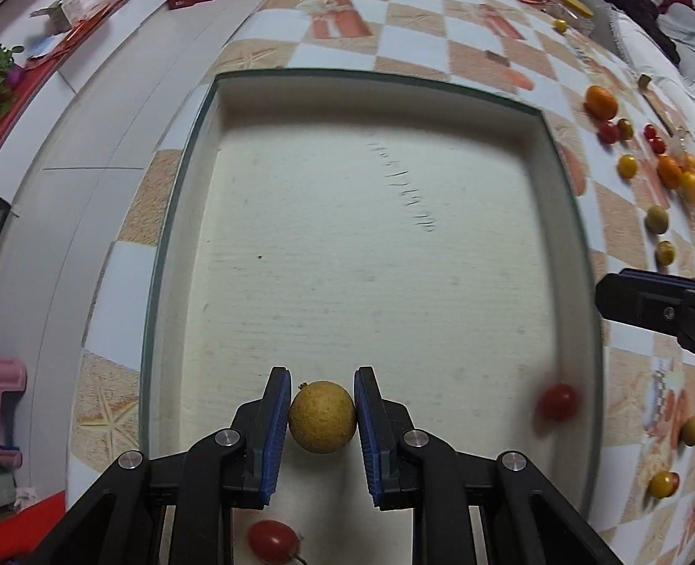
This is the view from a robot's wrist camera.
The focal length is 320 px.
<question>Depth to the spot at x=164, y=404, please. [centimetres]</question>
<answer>11.6 centimetres</answer>
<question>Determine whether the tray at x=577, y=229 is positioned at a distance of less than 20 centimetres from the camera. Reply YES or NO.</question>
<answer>YES</answer>
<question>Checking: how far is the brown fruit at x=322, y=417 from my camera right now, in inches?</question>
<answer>4.1 inches</answer>
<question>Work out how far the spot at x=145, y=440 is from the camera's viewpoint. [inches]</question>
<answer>3.9 inches</answer>
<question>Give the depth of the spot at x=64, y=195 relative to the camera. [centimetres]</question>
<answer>77.5 centimetres</answer>
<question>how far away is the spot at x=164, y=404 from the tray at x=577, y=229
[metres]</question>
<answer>0.224 metres</answer>
